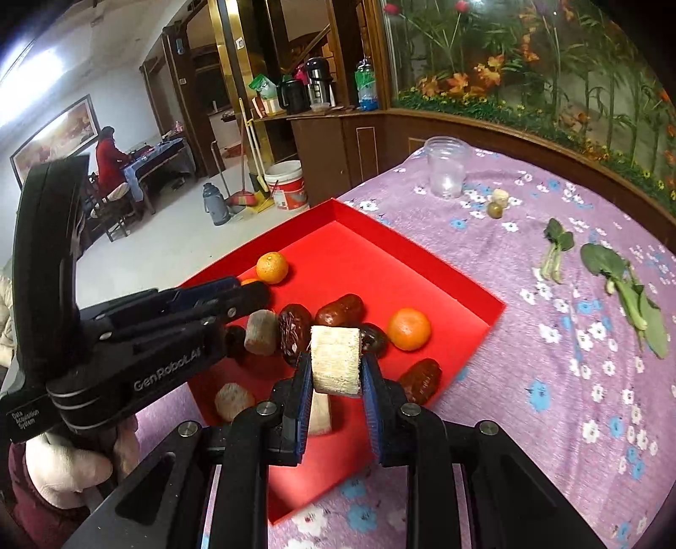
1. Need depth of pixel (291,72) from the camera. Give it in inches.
56.3 in, roughly.
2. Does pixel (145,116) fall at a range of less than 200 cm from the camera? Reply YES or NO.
NO
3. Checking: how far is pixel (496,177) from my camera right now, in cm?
It's about 40.1 cm away.
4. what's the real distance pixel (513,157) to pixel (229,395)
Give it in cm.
That's roughly 134.6 cm.
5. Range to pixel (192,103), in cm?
Looks like 233.7 cm.
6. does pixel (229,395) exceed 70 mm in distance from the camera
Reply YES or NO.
YES
